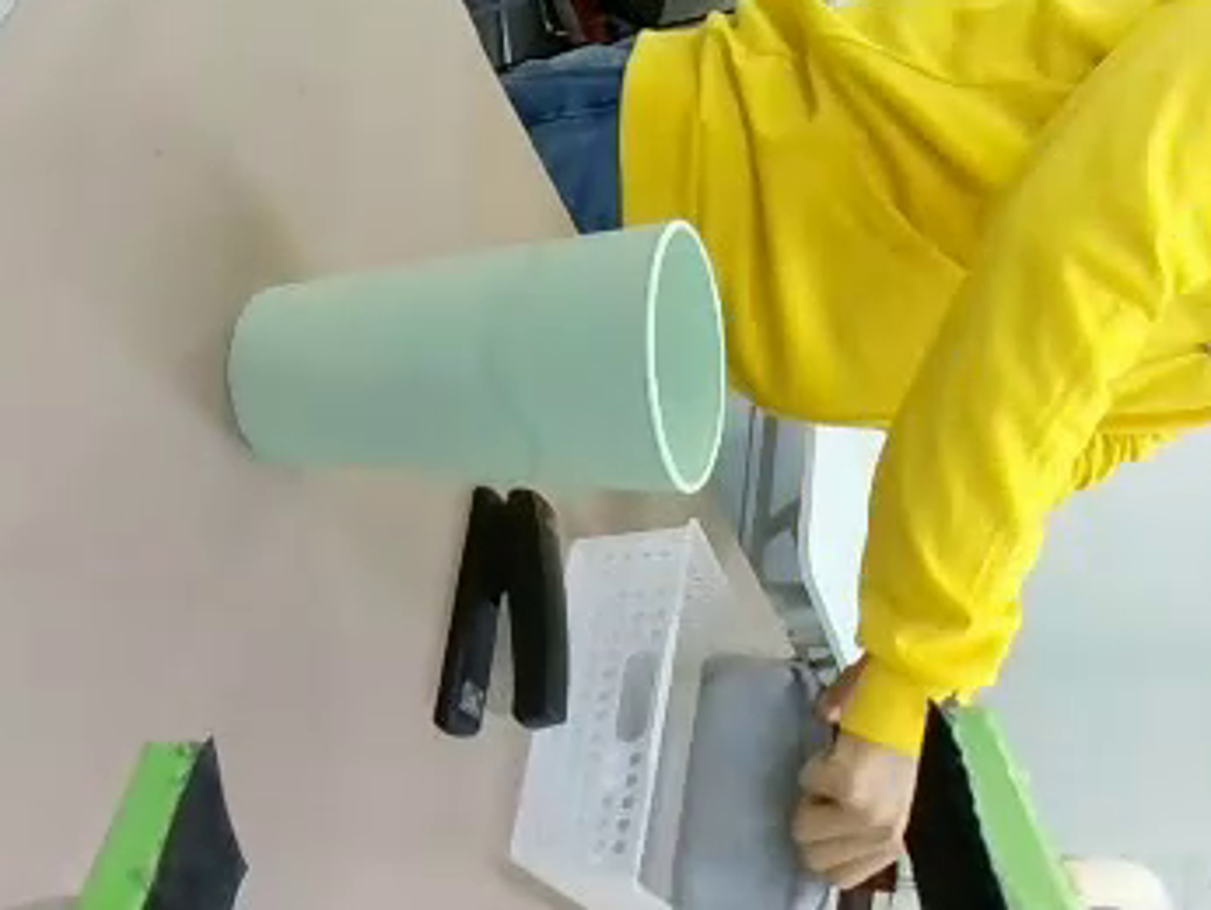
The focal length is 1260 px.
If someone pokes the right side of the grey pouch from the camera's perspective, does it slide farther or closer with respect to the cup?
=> Closer
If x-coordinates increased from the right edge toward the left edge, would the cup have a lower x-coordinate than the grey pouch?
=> No
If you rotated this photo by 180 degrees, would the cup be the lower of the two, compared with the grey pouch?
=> Yes
